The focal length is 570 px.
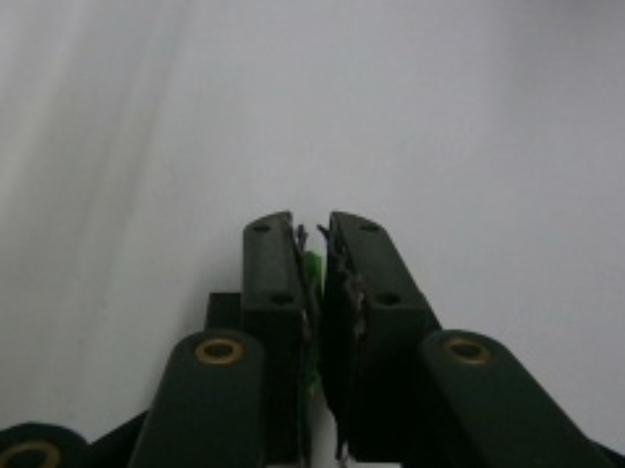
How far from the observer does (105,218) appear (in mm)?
119

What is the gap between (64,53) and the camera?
0.444 feet

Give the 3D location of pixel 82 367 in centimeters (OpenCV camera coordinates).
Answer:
(-4.4, 2.6, 10.5)

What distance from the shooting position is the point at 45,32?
0.450ft

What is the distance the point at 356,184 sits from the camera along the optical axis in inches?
5.22

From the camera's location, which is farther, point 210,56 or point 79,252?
point 210,56

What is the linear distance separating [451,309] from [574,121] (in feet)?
0.209

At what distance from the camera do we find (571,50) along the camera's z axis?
0.528 ft

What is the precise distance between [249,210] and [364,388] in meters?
0.058

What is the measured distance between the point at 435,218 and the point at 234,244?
0.151 feet

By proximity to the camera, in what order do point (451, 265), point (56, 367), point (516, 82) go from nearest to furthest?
point (56, 367) → point (451, 265) → point (516, 82)

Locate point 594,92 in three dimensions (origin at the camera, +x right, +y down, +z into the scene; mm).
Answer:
(73, -37, 156)

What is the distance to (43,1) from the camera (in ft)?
0.463

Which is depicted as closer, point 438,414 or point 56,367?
point 438,414

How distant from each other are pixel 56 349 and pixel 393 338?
0.068m

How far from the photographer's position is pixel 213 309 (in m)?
0.090

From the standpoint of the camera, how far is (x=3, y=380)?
10.2cm

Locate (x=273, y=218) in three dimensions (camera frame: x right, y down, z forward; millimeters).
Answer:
(-7, -3, 99)

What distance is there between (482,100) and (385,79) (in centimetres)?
2.5

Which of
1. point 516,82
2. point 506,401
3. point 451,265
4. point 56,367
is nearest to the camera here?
point 506,401

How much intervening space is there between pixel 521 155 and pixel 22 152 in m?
0.117

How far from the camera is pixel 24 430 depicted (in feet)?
0.191

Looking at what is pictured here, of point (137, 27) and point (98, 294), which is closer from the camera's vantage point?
point (98, 294)
